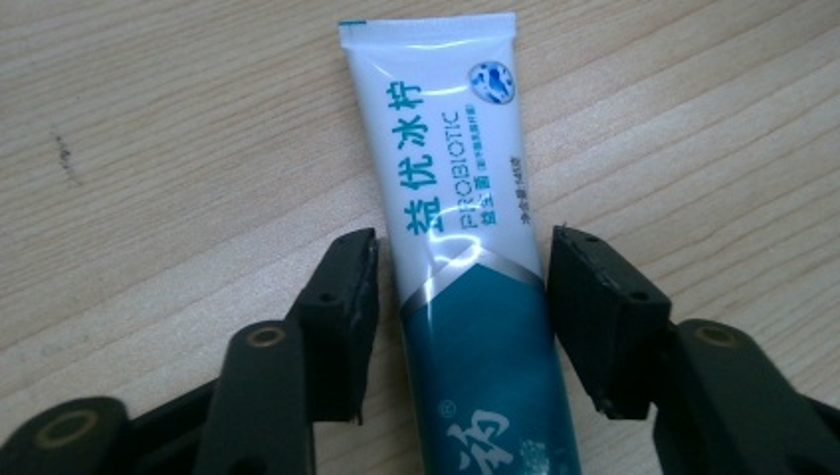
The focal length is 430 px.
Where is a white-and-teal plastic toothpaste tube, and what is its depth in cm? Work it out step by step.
Pixel: (466, 228)
Edge pixels: (393, 258), (535, 237)
Size in pixels = sqrt((535 - 393)^2 + (258 - 237)^2) = 144 px
Physical size: about 3.3 cm
Depth = focal length * physical size / size in pixels = 430 * 3.3 / 144 = 9.9 cm
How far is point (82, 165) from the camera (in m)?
0.115
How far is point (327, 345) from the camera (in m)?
0.069
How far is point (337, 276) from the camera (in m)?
0.075
